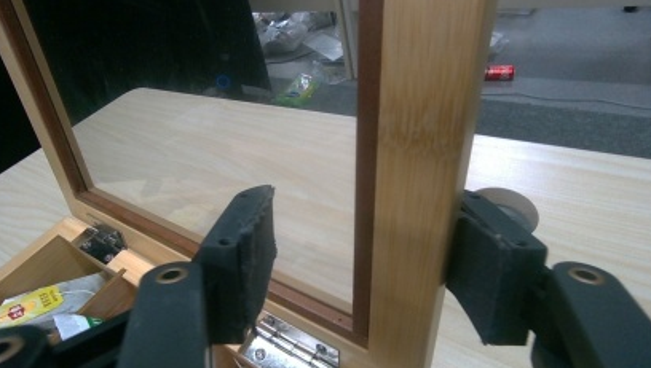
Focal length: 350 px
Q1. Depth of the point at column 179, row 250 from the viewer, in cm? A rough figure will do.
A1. 15 cm

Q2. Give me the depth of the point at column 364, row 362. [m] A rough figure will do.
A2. 0.11 m

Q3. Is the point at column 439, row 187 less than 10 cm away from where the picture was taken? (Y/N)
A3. Y

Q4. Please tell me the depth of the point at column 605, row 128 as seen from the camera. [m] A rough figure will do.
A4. 1.14 m

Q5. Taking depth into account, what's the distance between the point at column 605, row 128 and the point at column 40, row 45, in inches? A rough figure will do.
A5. 57 in

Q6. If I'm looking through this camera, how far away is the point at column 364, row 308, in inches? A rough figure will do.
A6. 4 in

